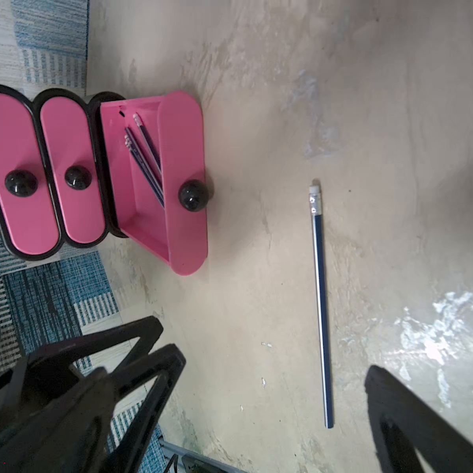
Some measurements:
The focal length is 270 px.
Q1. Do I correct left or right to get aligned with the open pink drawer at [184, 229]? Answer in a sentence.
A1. The lateral correction needed for the open pink drawer at [184, 229] is to the left.

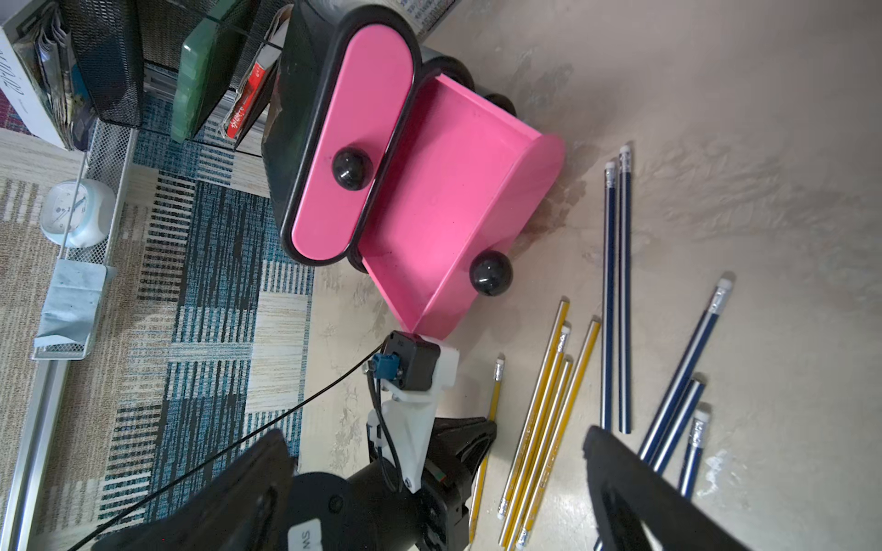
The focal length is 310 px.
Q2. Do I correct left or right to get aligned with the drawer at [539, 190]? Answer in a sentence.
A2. The lateral correction needed for the drawer at [539, 190] is to the right.

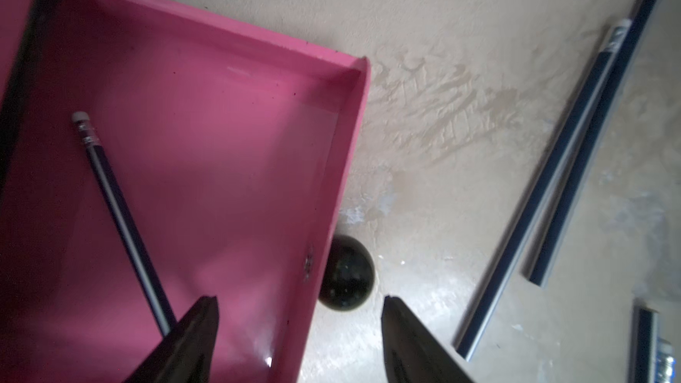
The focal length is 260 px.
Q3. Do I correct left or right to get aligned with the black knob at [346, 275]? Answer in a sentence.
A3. The lateral correction needed for the black knob at [346, 275] is to the right.

